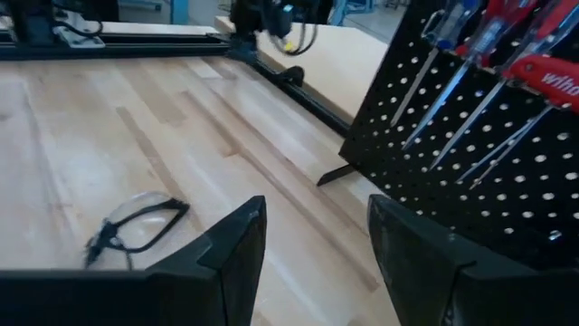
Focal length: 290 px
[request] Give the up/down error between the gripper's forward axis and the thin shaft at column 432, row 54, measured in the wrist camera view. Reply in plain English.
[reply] Looking through the wrist camera, the vertical separation between the gripper's forward line and the thin shaft at column 432, row 54 is 5.3 cm up.
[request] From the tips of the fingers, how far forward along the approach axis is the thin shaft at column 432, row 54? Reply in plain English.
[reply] For the fingertips to be even with the thin shaft at column 432, row 54, the arm must advance 23.3 cm.
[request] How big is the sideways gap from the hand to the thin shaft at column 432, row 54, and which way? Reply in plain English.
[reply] The left/right displacement of the thin shaft at column 432, row 54 relative to the tool tip is 14.1 cm right.
